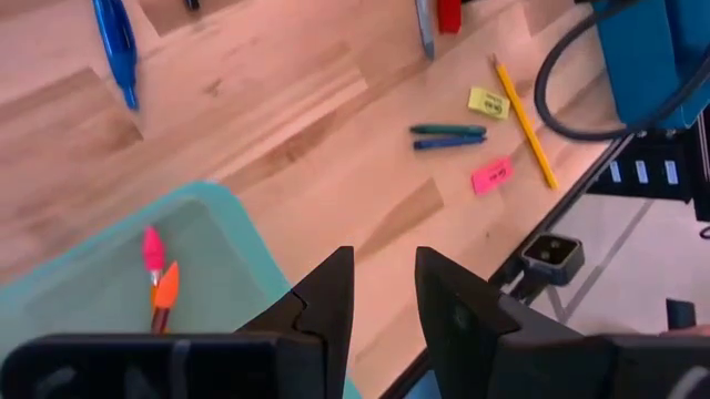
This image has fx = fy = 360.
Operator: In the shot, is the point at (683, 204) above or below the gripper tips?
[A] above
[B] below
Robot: A
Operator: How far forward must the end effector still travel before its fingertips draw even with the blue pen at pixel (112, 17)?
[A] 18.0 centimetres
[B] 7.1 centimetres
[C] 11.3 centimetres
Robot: C
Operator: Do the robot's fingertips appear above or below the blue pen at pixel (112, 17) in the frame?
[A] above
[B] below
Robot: B
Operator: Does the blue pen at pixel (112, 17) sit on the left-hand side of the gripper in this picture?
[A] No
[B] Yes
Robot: B
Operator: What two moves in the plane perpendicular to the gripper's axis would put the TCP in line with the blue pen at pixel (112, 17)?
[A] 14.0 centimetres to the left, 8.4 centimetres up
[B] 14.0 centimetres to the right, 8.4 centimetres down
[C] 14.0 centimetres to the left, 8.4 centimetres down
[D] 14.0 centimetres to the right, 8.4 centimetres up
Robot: A
